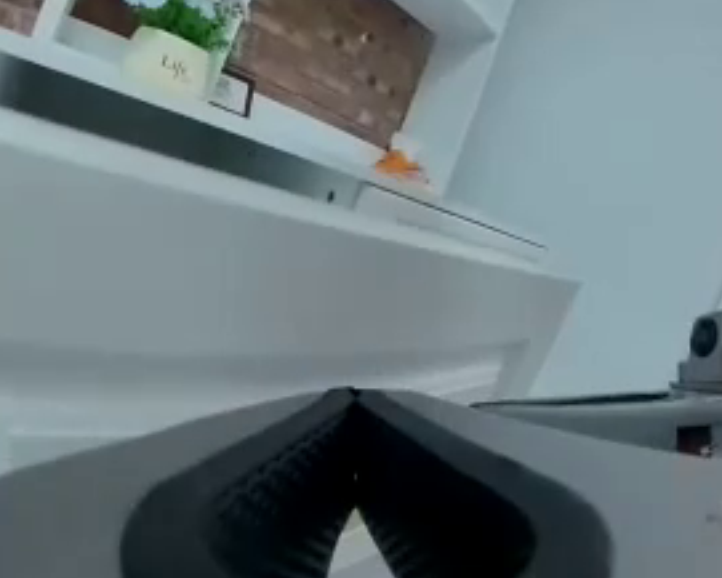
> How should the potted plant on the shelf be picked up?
Grip it gently by the sides of the pot and keep it upright, without pulling on the leaves.
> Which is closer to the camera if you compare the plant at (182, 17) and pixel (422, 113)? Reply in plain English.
Of the two, the plant at (182, 17) and pixel (422, 113), the one nearest the camera is the plant at (182, 17).
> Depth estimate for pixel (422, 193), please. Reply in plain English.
Pixel (422, 193) is at a depth of 50.9 centimetres.
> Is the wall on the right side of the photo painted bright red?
No, that wall is a pale bluish-grey.
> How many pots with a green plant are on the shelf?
One pot
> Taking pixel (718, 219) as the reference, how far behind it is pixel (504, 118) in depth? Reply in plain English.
The distance from the camera to pixel (504, 118) exceeds that to pixel (718, 219) by 43.7 centimetres.
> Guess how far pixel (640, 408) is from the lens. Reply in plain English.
The image puts pixel (640, 408) at a depth of 12.5 centimetres.
